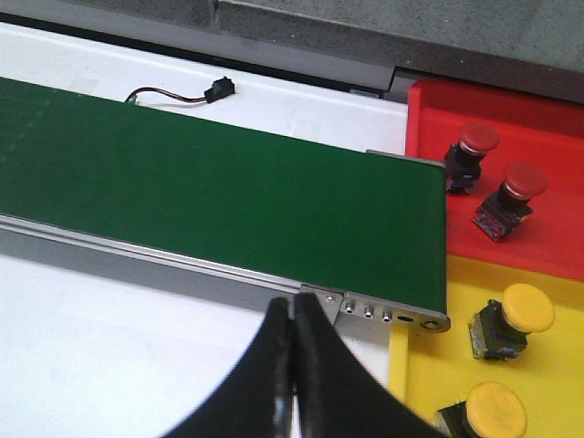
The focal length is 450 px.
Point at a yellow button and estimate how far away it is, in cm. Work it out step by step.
Pixel: (495, 411)
Endpoints: (466, 409), (524, 409)
Size in pixels = 524 - 466 = 58 px
Physical size ≈ 3.7 cm
Distance from the camera = focal length × physical size / size in pixels = 450 × 3.7 / 58 = 28.7 cm
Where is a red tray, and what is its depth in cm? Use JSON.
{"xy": [540, 131], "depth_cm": 56.1}
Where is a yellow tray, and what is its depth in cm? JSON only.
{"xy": [434, 370], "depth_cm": 37.8}
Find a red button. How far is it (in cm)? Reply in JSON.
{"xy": [526, 180], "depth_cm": 40.6}
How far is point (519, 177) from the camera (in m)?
0.408
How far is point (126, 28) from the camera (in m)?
0.591
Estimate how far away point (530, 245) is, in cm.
45.6
